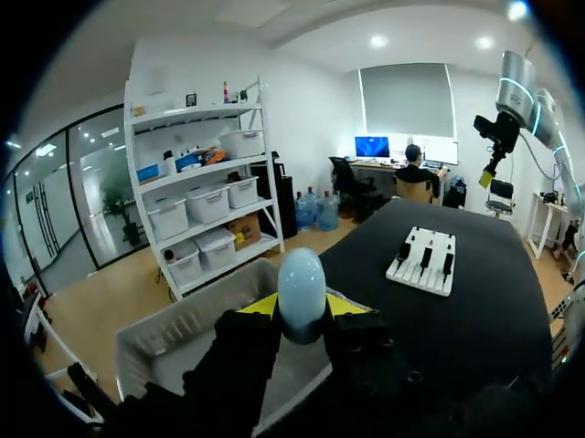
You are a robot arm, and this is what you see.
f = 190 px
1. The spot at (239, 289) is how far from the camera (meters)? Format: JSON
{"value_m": 0.34}
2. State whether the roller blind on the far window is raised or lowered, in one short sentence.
The blind is lowered over most of the window.
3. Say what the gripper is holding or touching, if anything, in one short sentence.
The gripper is holding a smooth, pale blue, rounded object.
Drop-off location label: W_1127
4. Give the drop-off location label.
W_1127
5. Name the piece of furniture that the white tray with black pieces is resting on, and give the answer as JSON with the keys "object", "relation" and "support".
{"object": "white tray with black pieces", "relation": "on", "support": "black-topped table"}
